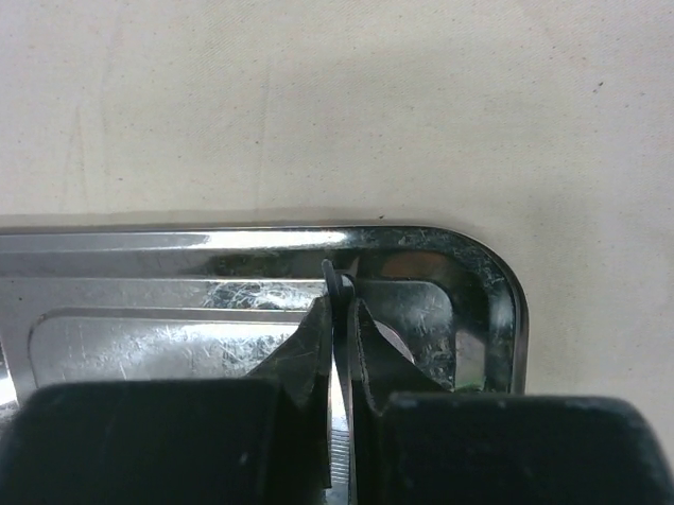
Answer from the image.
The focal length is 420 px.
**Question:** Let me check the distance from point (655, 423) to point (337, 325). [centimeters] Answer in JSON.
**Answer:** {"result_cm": 11.6}

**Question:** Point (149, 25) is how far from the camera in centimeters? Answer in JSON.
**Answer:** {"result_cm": 13.6}

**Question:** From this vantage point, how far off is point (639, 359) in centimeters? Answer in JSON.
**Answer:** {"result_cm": 13.4}

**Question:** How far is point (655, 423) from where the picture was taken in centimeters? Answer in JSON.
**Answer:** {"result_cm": 13.9}

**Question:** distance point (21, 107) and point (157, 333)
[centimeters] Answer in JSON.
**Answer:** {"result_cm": 9.5}

